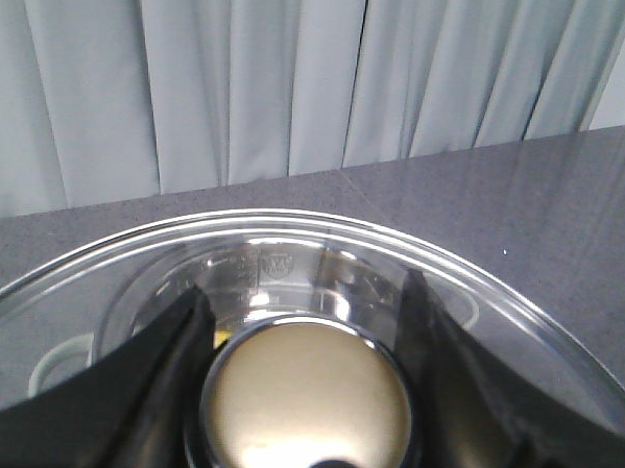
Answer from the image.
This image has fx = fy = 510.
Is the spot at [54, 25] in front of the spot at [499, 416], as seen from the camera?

no

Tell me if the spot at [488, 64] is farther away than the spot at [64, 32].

yes

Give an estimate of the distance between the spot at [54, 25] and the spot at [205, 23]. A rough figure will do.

16 cm

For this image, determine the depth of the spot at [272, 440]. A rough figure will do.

9 cm

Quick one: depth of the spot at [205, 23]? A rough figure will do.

59 cm

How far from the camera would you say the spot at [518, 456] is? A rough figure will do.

7 cm

